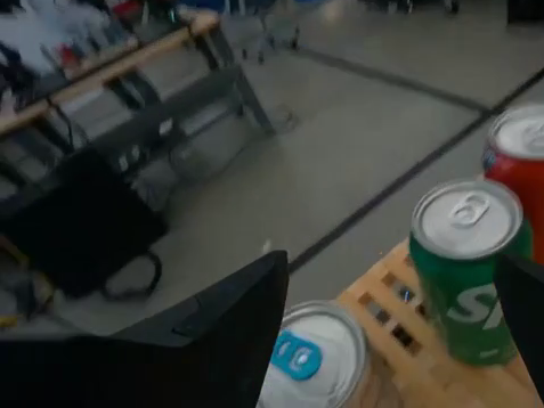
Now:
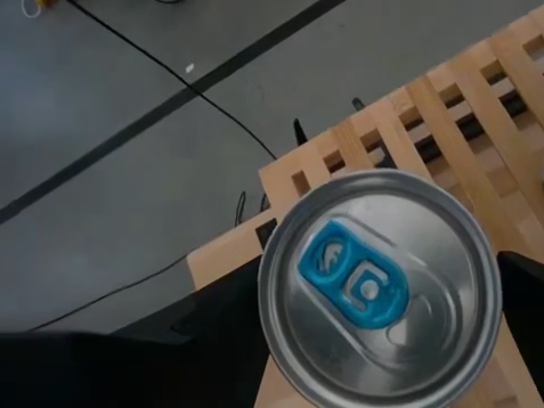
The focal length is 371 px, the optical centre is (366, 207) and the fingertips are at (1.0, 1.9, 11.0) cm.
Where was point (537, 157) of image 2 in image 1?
[437, 333]
